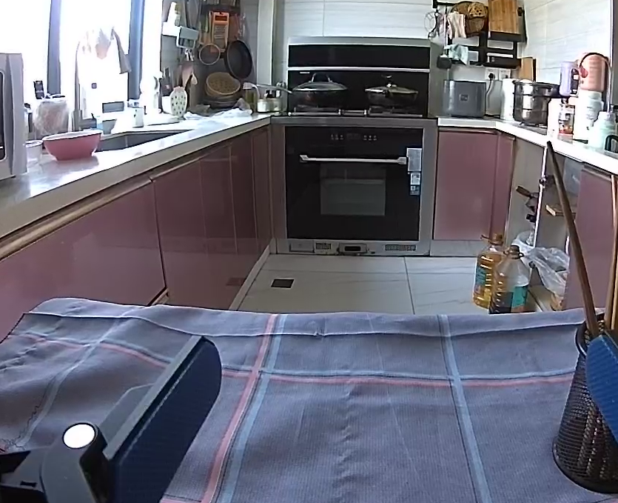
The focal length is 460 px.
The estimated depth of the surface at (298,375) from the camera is 0.380 m.
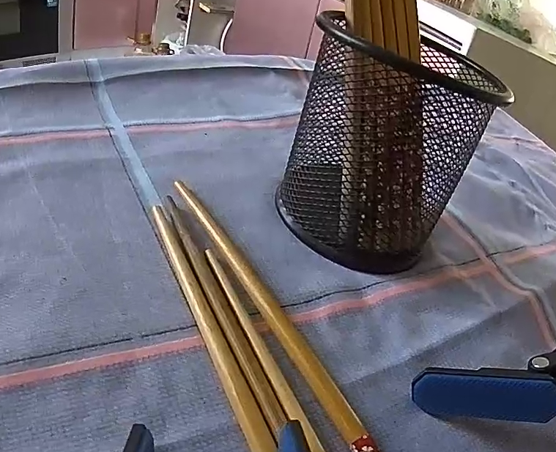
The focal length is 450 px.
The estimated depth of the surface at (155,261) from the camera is 0.173 m.
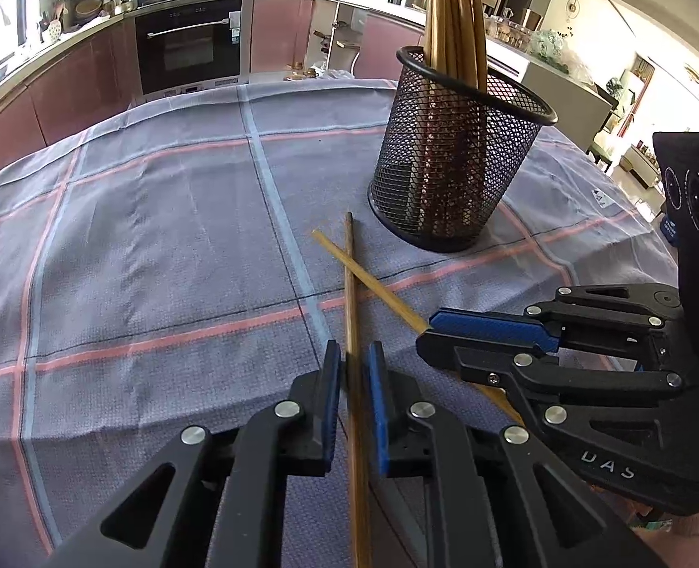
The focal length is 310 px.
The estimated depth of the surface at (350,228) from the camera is 0.170 m.
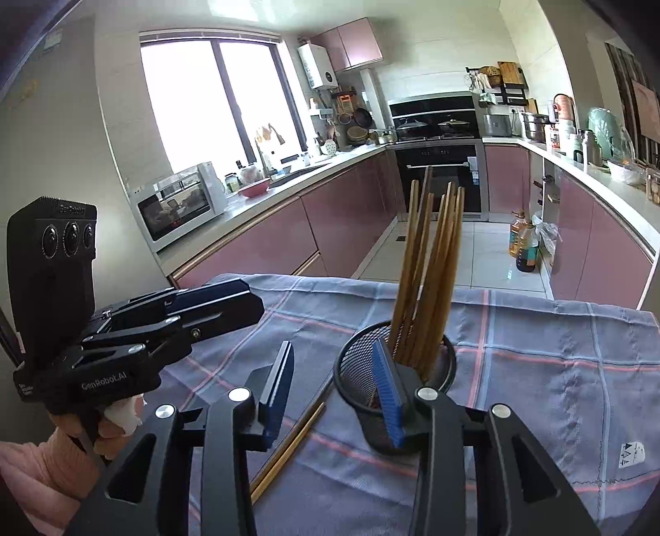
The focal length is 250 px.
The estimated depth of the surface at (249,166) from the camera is 1.411 m.
